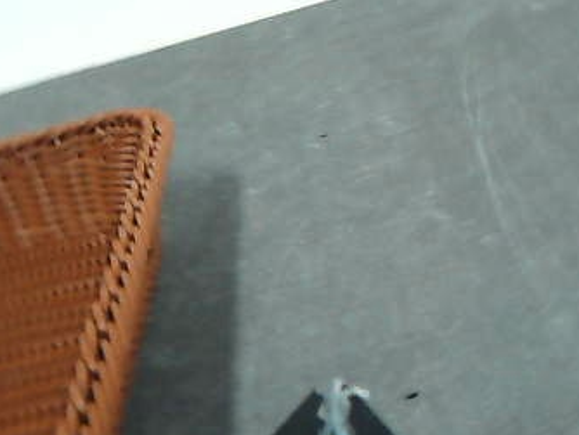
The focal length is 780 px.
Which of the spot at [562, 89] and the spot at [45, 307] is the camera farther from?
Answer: the spot at [562, 89]
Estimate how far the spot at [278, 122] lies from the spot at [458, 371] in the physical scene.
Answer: ~27.6 centimetres
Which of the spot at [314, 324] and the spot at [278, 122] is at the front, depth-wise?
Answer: the spot at [314, 324]
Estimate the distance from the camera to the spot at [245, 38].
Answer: ~69.6 centimetres
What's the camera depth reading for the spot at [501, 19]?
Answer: ~57.8 centimetres
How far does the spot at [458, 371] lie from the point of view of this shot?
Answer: ~29.1 centimetres
